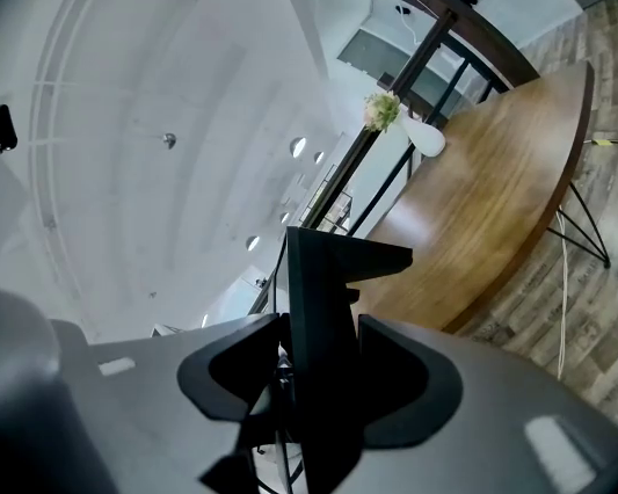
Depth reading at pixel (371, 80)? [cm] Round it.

About 251 cm.

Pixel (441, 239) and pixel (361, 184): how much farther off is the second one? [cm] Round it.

About 207 cm.

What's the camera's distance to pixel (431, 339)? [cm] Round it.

About 7 cm.

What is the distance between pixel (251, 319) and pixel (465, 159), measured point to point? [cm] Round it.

About 67 cm.

